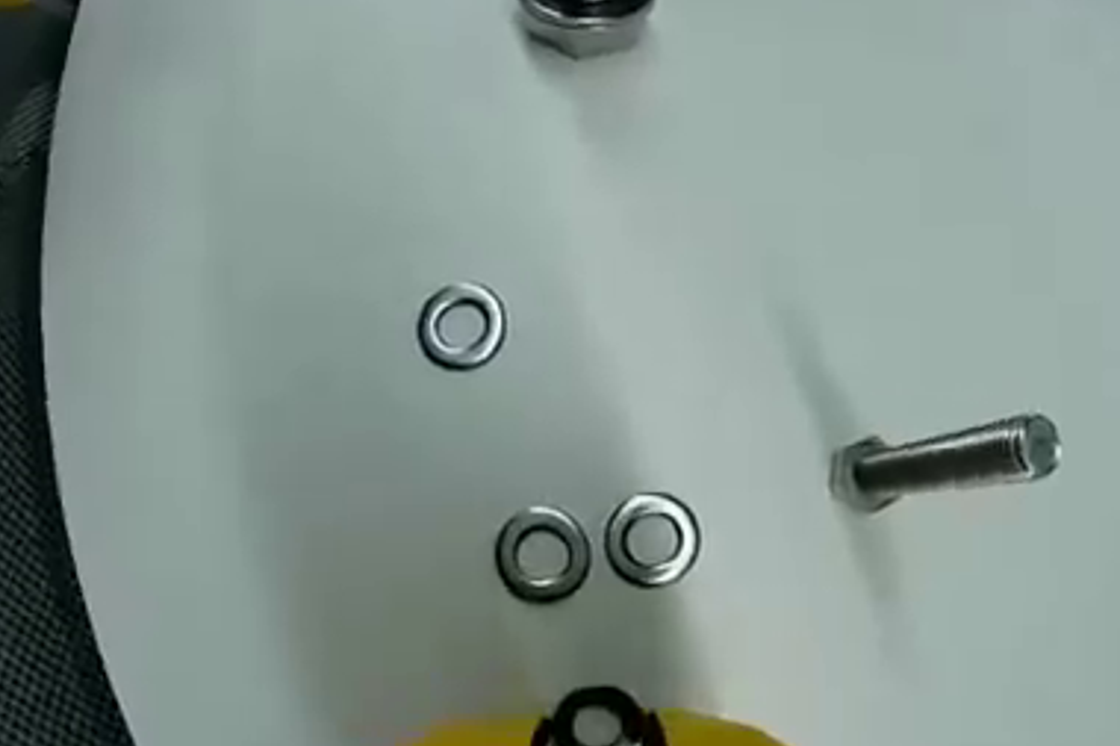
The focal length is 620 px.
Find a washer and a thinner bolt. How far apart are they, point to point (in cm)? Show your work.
Washer: at (652, 505), depth ≈ 12.9 cm
Thinner bolt: at (1012, 449), depth ≈ 7.3 cm
Gap across the image ≈ 4.8 cm
Depth gap = 12.9 - 7.3 = 5.6 cm
Straight-line distance = sqrt(gap across the image^2 + depth gap^2) = sqrt(4.8^2 + 5.6^2) = 7.4 cm
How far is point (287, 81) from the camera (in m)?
0.145
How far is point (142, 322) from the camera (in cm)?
13.5
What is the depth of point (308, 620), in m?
0.126
